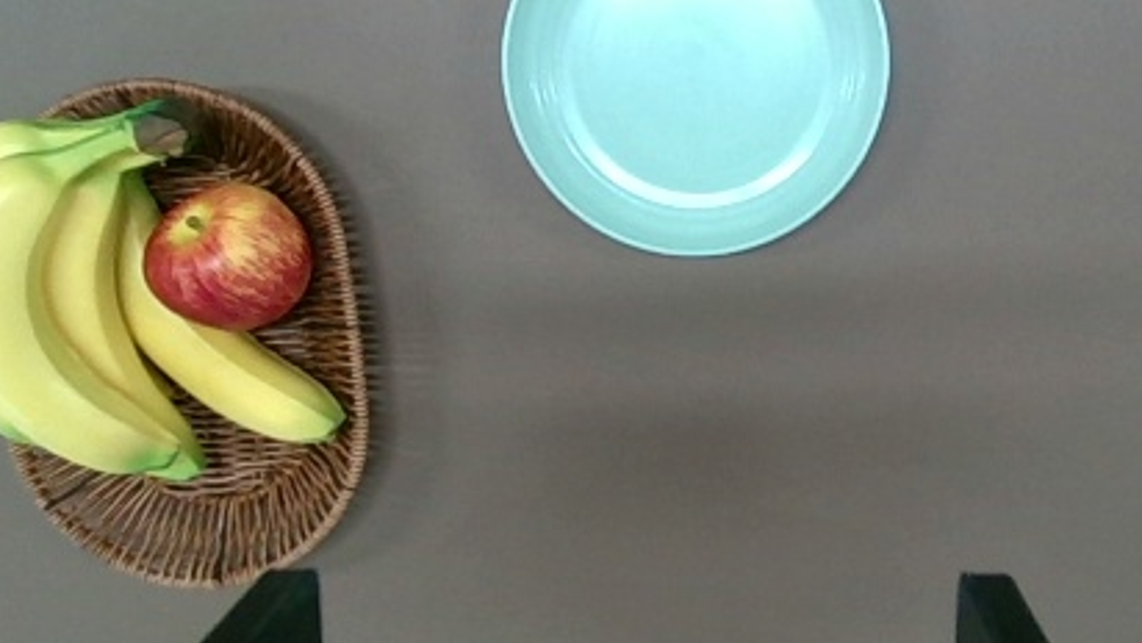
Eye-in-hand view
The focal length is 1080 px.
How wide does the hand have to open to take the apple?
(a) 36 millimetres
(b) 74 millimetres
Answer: (b)
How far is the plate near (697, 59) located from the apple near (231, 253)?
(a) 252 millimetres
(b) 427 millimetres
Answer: (a)
